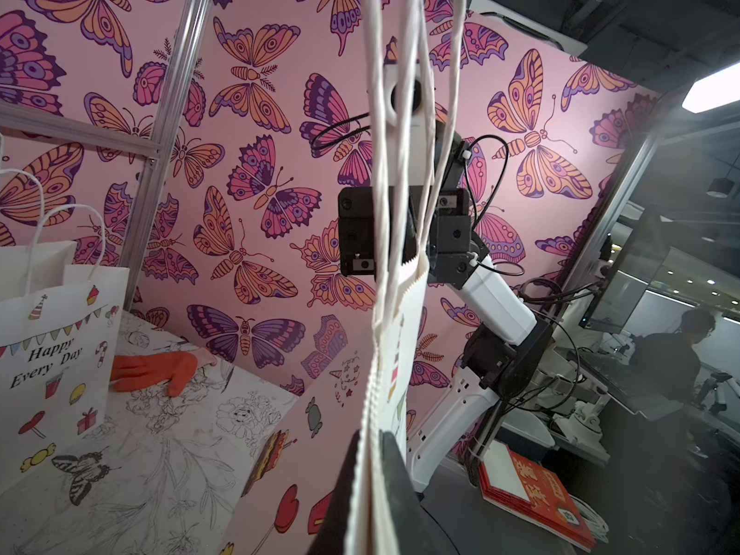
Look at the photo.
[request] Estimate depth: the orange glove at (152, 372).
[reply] It's about 65.9 centimetres away.
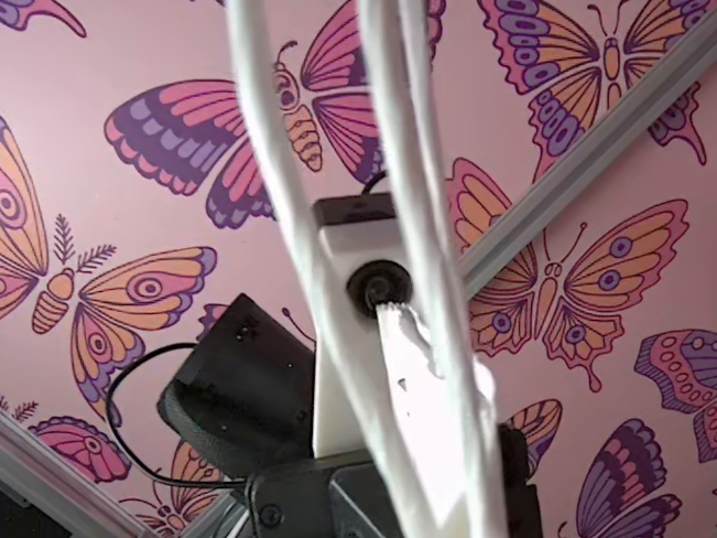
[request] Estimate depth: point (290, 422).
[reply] It's about 31.3 centimetres away.
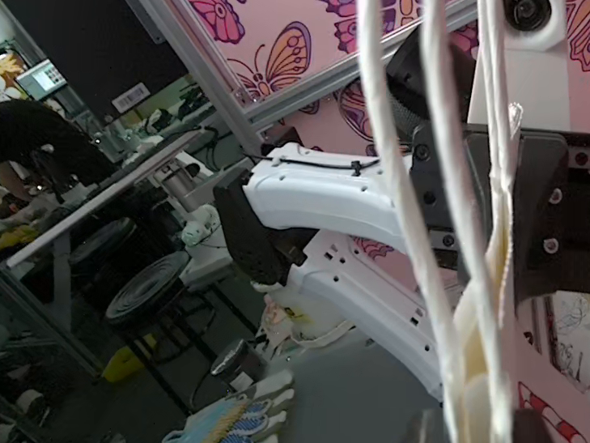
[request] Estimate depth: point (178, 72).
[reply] It's about 94.7 centimetres away.
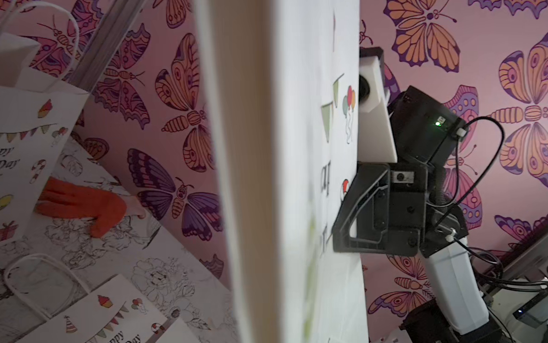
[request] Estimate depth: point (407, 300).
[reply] It's about 72.2 centimetres away.
